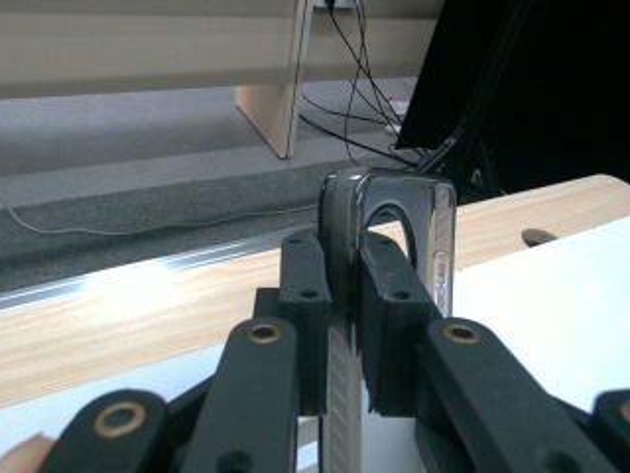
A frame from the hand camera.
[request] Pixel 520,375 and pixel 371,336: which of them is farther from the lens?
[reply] pixel 371,336
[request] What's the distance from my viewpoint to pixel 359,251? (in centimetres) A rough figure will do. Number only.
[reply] 10
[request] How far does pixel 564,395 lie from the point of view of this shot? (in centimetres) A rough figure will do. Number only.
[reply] 30
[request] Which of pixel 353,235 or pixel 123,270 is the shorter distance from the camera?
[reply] pixel 353,235
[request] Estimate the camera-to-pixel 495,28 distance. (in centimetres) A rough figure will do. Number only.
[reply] 127
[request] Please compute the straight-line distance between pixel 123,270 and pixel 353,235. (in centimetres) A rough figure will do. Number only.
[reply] 125
